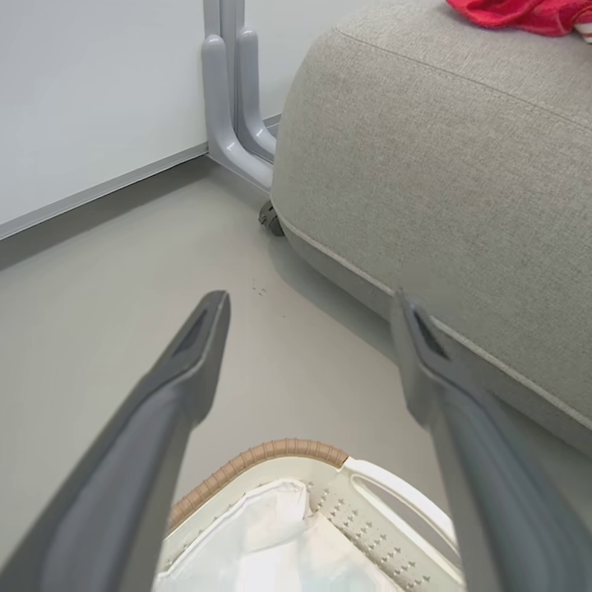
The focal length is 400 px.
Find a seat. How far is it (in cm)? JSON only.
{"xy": [552, 204], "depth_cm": 28.8}
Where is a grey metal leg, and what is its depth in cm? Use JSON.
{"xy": [215, 97], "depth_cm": 61.1}
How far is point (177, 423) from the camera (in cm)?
7.2
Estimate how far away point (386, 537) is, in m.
0.290
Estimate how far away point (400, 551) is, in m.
0.282
